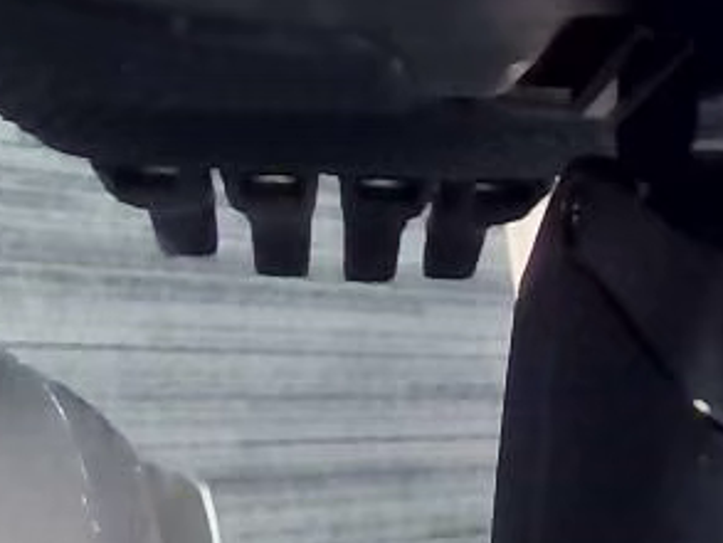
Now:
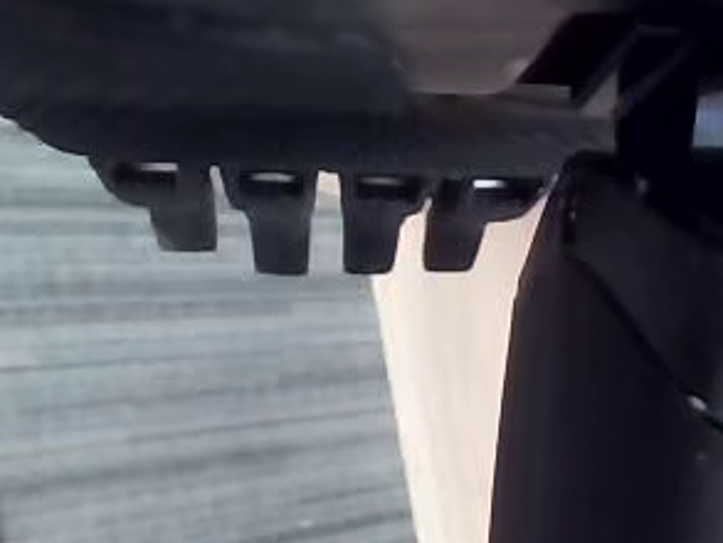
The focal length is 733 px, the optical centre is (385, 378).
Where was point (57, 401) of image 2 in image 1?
[166, 388]
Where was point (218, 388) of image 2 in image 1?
[343, 392]
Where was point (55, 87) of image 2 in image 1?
on the gripper
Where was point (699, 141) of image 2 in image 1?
on the gripper
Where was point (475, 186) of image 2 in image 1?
on the gripper
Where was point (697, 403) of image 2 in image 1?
on the gripper
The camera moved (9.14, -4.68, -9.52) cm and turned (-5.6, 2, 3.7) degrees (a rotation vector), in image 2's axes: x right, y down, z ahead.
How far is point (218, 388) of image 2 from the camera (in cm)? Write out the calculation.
Same point in image 1: (343, 392)
Lens distortion: small
Corrected for the turn = (343, 392) rotated by (5.6, -2, -3.7) degrees = (316, 324)
Parallax in x = 316 - 218 = 98 px
Pixels from centre = 316 - 385 = -69 px
Depth = (focal length * move right - pixels from centre * move ahead) / parallax = (733 * 9.14 - (-69) * (-9.52)) / 98 = (6699.62 - 656.88) / 98 = 6042.74 / 98 = 61.7 cm
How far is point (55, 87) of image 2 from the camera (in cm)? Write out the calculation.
Same point in image 1: it moves with the camera, so can't triangulate
Estimated depth ~ 6.7 cm
